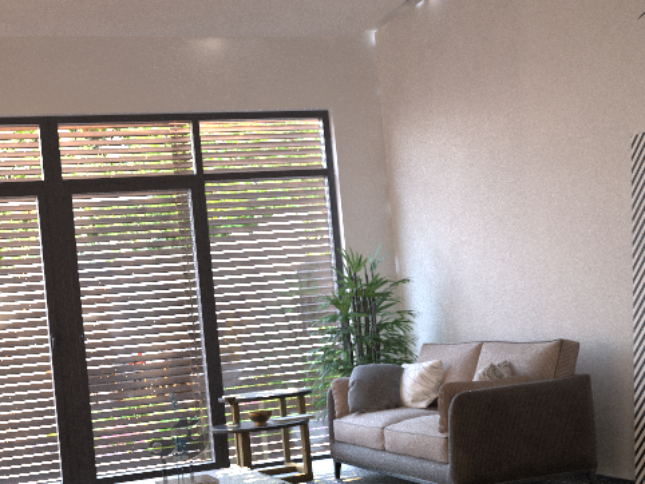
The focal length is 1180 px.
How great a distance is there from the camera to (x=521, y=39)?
7703mm

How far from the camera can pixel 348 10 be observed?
8.86 metres

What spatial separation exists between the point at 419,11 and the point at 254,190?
2.00 meters

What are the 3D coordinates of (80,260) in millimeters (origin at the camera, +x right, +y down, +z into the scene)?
(-1873, 146, 9408)

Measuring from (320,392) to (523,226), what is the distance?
2.84 m

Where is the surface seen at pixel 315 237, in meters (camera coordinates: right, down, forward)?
(-0.06, -0.04, 10.02)

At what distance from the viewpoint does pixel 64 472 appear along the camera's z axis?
9.14 m

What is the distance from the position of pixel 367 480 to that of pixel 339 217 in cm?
257

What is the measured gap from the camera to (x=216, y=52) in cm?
971

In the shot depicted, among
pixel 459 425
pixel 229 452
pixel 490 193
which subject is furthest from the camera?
pixel 229 452

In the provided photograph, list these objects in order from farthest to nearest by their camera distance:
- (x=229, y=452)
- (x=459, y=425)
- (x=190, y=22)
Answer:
(x=229, y=452) > (x=190, y=22) > (x=459, y=425)

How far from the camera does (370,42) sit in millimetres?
10140

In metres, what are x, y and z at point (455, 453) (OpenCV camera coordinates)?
(0.73, 1.17, 6.47)

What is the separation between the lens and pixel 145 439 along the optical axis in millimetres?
9427

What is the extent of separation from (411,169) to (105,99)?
2.46 m

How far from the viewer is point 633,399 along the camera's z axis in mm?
6675

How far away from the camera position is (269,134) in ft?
32.7

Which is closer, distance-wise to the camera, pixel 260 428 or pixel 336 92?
pixel 260 428

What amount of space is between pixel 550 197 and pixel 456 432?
1810mm

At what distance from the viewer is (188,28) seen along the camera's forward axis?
9.06 metres

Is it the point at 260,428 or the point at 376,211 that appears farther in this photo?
the point at 376,211

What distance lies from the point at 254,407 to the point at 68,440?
4.91 ft

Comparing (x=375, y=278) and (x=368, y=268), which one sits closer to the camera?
(x=375, y=278)
